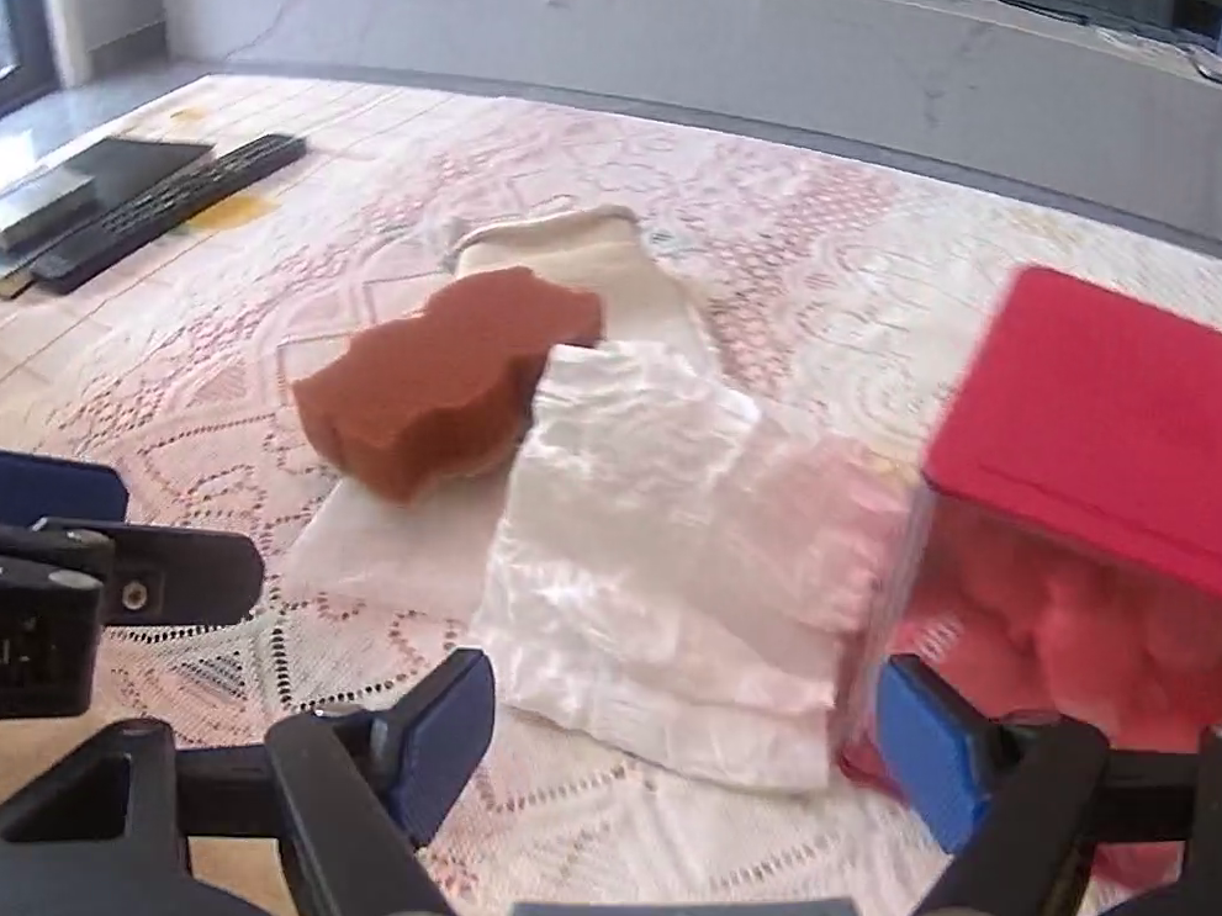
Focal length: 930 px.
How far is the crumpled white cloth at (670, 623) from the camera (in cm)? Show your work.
Actual size ≈ 11.1 cm
Edge pixels: (634, 755), (737, 388)
Size in pixels = sqrt((737 - 634)^2 + (755 - 388)^2) = 381 px
Depth = focal length * actual size / size in pixels = 930 * 11.1 / 381 = 27.1 cm
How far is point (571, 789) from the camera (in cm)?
24.9
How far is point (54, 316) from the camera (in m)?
0.42
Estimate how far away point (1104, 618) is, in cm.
19.1
